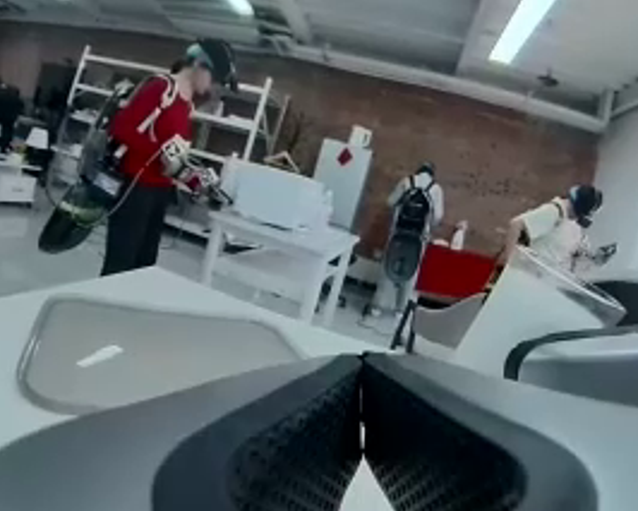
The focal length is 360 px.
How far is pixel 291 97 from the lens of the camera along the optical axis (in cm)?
420.5

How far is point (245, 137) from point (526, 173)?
346.4cm

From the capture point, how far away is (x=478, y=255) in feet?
12.900

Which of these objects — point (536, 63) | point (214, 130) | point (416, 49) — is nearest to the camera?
point (536, 63)

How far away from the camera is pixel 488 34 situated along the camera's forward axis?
2896 mm

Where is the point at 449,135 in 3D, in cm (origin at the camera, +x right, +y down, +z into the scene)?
(153.2, -137.7, 389.8)

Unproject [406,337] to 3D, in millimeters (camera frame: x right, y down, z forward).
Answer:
(419, 408, 1766)

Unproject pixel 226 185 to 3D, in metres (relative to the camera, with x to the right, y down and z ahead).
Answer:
(-0.488, -0.353, 1.866)

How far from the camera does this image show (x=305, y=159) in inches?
167.76

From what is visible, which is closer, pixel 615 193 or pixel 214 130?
pixel 615 193

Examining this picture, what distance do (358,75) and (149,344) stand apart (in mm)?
4263

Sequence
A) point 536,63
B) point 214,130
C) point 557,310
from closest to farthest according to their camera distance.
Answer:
1. point 557,310
2. point 536,63
3. point 214,130

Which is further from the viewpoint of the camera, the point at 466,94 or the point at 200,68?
the point at 466,94

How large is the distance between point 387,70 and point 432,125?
85.3 centimetres

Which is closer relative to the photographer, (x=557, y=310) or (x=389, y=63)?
(x=557, y=310)

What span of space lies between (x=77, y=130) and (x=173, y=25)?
1.926m

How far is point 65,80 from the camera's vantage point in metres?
4.372

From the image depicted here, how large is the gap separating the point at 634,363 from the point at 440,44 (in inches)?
164.53

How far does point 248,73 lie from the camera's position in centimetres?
428.3

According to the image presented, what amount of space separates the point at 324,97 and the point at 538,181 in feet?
9.176

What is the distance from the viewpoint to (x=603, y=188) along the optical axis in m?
3.319

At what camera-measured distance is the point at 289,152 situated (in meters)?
4.233

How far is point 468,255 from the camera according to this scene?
3.785m
